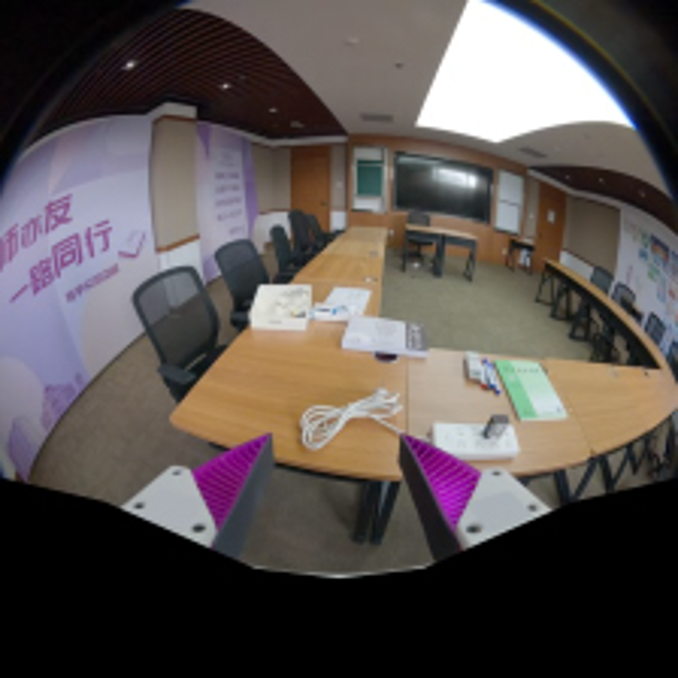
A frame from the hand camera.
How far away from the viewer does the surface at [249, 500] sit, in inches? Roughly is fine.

Around 4 inches.

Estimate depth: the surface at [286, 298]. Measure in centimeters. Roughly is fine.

101 centimeters, roughly.

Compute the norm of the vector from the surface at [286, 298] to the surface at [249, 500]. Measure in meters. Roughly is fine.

~0.96 meters

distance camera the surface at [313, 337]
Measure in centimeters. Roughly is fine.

The depth is 93 centimeters.

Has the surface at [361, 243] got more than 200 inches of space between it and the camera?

nope

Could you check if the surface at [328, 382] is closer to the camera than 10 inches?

nope

